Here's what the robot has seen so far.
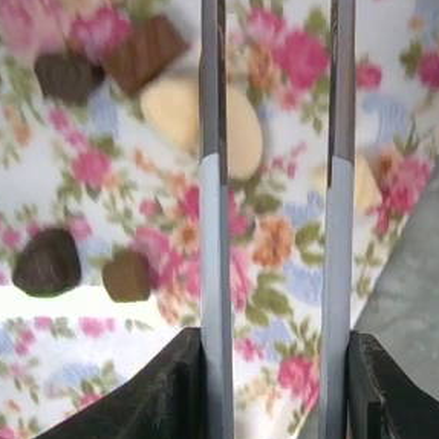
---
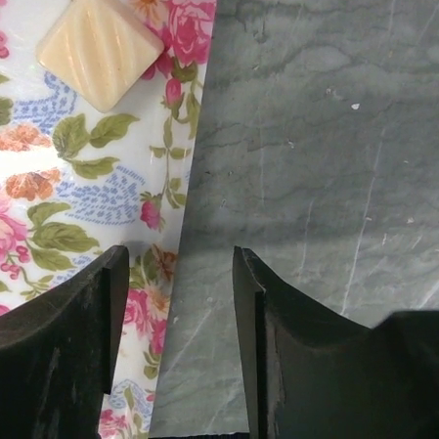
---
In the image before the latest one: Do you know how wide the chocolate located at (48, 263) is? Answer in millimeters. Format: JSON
{"result_mm": 28}
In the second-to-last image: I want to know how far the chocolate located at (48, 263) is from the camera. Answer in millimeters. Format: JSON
{"result_mm": 302}
